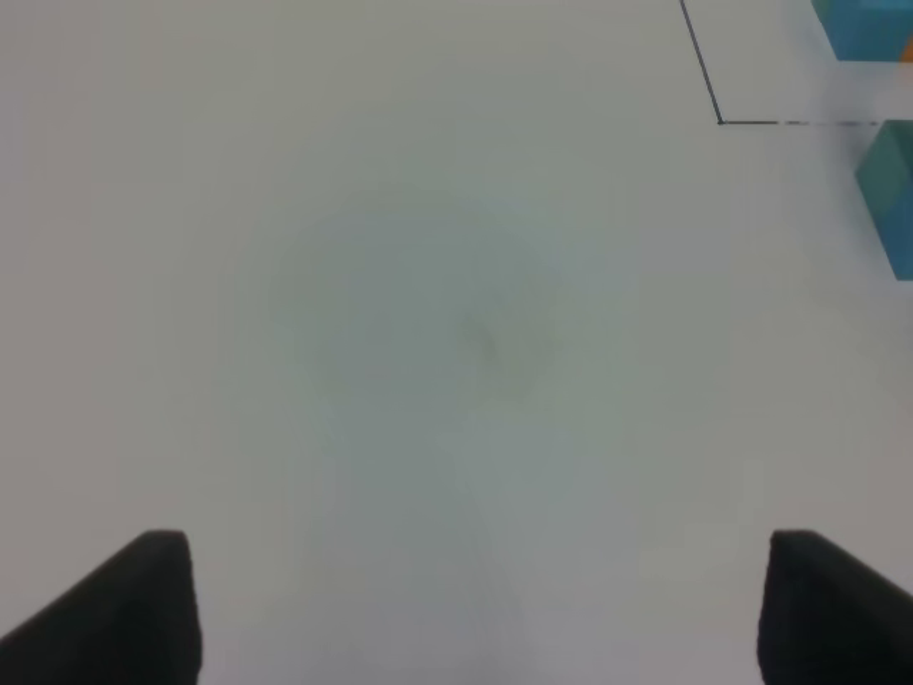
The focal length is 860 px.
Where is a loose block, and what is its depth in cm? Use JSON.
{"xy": [890, 194], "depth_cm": 47.7}
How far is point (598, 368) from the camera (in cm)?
41.6
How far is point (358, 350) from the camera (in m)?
0.412
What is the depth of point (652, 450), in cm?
39.3
